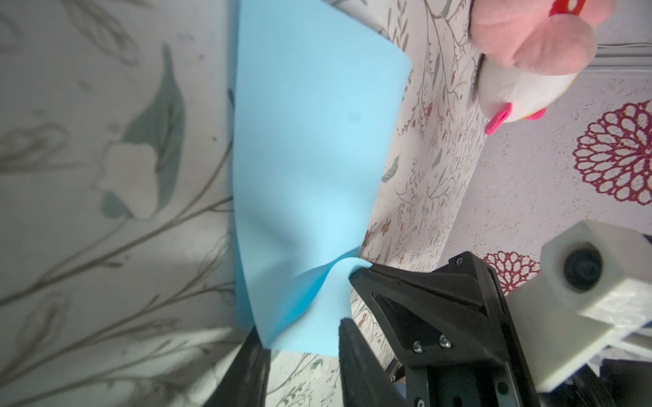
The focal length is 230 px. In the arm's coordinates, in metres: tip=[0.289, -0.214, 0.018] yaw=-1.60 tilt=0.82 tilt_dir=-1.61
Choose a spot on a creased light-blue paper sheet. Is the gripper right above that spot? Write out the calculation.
Creased light-blue paper sheet: pixel (322, 74)
Spot straight below the gripper: (281, 311)
Offset right in the image ≈ 0.026 m
Offset up in the image ≈ 0.089 m
Image right, in the arm's axes = (cos(yaw), sin(yaw)) = (cos(-1.60), sin(-1.60)) = (-0.029, -1.000)
Image up, in the arm's axes = (-sin(yaw), cos(yaw)) = (1.000, -0.029)
Move = offset right · image right + offset up · image up = 0.026 · (-0.029, -1.000) + 0.089 · (1.000, -0.029) = (0.088, -0.029) m
Goal = tip + move = (0.289, -0.214) + (0.088, -0.029) = (0.377, -0.243) m
Length of the move = √(0.088² + (-0.029)²) = 0.093 m
Lined up (within 0.02 m)? 0.093 ≥ 0.02, so no
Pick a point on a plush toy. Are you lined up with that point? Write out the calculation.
Plush toy: pixel (537, 36)
Spot straight below the gripper: (281, 311)
Offset right in the image ≈ 0.214 m
Offset up in the image ≈ 0.112 m
Image right, in the arm's axes = (cos(yaw), sin(yaw)) = (cos(-1.60), sin(-1.60)) = (-0.029, -1.000)
Image up, in the arm's axes = (-sin(yaw), cos(yaw)) = (1.000, -0.029)
Move = offset right · image right + offset up · image up = 0.214 · (-0.029, -1.000) + 0.112 · (1.000, -0.029) = (0.106, -0.217) m
Goal = tip + move = (0.289, -0.214) + (0.106, -0.217) = (0.395, -0.431) m
Length of the move = √(0.106² + (-0.217)²) = 0.242 m
Lined up (within 0.02 m)? 0.242 ≥ 0.02, so no
